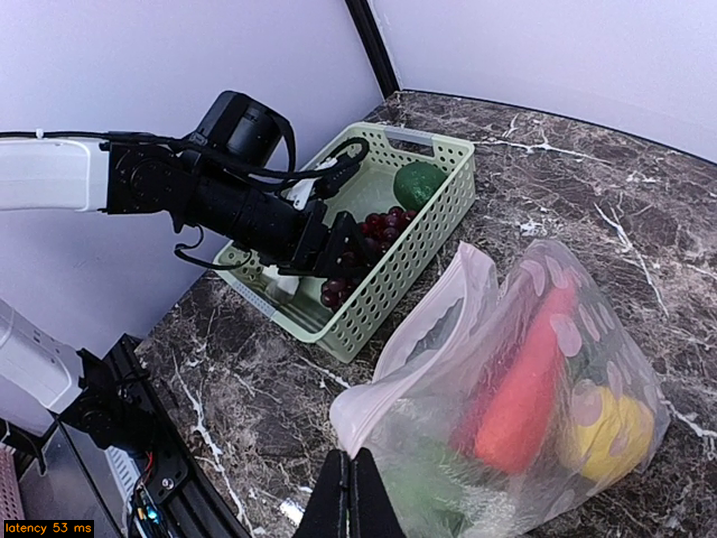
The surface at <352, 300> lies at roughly 34.6 centimetres from the camera.
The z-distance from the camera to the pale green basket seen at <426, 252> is 42.3 centimetres.
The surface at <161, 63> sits 46.2 centimetres from the camera.
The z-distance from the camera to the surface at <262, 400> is 41.1 centimetres.
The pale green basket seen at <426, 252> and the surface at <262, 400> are 24.9 centimetres apart.
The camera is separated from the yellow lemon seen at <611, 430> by 18.2 centimetres.
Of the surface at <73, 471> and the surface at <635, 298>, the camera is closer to the surface at <635, 298>.
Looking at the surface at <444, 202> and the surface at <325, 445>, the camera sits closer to the surface at <325, 445>.
